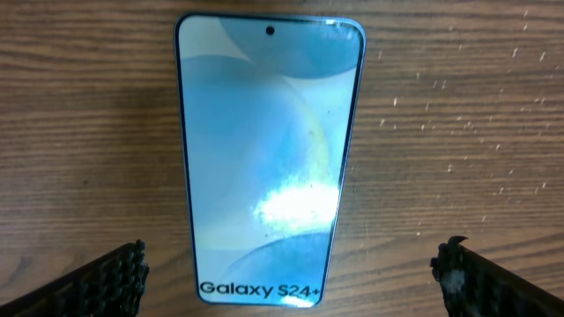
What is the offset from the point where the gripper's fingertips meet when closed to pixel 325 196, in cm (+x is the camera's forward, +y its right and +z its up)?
(4.6, 2.2, 1.5)

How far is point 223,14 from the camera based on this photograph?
11.3cm

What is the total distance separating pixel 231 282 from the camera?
6.43 inches

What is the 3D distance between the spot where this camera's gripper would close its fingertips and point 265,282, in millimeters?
78

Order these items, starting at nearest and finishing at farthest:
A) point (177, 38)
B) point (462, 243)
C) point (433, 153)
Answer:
point (177, 38), point (433, 153), point (462, 243)

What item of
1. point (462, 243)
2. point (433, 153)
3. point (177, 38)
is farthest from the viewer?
point (462, 243)

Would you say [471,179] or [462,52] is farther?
[471,179]

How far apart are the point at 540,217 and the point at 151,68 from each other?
0.22 m

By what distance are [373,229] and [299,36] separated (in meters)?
0.11

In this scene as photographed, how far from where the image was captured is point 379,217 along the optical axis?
0.520 feet

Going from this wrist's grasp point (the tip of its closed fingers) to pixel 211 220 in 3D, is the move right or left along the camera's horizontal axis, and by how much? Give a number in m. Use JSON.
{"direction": "left", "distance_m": 0.036}

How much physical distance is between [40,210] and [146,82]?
0.321 ft

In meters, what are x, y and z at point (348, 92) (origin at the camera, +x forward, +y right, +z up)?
(0.119, 0.027, 0.028)

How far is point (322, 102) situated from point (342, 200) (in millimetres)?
58

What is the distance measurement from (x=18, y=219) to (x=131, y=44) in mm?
121

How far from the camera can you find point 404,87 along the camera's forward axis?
5.08 inches

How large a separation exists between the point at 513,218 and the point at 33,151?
257 mm

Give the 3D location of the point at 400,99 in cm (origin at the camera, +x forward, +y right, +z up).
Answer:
(13.1, 5.4, 2.8)

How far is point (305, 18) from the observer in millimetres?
113

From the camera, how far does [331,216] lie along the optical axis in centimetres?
14.6

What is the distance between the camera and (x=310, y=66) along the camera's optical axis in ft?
0.37

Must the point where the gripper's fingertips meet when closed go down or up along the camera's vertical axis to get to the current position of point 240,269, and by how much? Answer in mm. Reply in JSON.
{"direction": "down", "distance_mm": 28}

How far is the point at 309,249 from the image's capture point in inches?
6.09

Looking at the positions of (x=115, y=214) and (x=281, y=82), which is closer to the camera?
(x=281, y=82)

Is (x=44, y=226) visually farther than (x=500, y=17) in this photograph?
Yes

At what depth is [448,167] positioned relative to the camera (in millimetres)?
146

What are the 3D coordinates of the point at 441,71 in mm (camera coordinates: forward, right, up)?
(126, 71, 39)
